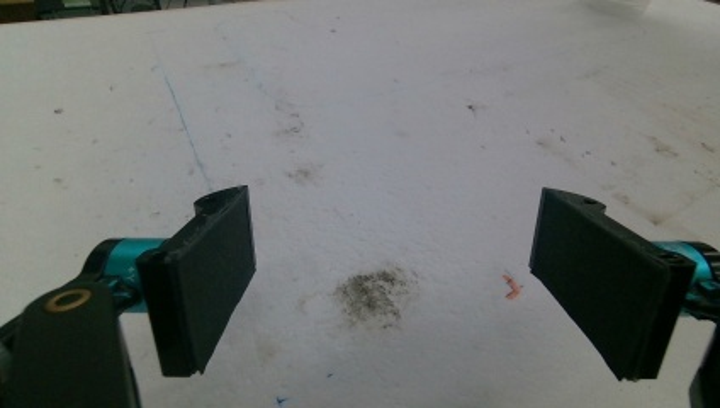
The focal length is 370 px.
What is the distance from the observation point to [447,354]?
0.126 meters

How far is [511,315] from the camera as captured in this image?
138mm

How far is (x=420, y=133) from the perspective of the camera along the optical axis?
219 mm

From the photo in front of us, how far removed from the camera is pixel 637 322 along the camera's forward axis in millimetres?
68

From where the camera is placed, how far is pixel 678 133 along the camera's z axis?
23.9 centimetres

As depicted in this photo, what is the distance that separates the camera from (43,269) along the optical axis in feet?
0.454

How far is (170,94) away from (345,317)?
18.9 centimetres

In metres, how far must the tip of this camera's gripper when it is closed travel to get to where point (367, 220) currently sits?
0.054

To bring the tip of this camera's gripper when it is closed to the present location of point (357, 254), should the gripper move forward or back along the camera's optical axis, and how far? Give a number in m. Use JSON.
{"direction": "forward", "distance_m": 0.040}

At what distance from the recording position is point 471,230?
0.167 meters

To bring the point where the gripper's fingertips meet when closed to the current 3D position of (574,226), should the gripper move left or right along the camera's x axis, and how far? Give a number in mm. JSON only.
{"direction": "right", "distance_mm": 42}

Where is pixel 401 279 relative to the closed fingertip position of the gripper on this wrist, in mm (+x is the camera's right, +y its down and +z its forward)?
(7, 22, 32)

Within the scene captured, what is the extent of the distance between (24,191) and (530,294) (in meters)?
0.225

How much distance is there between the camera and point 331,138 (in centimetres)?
21.0

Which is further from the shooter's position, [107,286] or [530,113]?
[530,113]

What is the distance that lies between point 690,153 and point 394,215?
19.5 cm

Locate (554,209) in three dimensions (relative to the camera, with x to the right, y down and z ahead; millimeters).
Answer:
(50, 1, 95)

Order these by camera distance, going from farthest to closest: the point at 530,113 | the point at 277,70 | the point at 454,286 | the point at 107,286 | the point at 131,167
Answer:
1. the point at 277,70
2. the point at 530,113
3. the point at 131,167
4. the point at 454,286
5. the point at 107,286

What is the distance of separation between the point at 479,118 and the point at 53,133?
246mm

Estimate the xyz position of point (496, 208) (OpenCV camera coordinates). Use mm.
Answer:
(66, 2, 178)

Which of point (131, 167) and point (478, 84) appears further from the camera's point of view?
point (478, 84)

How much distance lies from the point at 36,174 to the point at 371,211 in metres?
0.160

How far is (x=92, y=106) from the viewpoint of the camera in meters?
0.218

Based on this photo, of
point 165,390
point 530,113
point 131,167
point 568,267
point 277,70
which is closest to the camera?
point 568,267

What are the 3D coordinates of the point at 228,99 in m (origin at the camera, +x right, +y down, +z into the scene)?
(-0.084, -0.067, 0.234)

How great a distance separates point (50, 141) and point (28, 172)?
0.082ft

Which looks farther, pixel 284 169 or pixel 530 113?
pixel 530 113
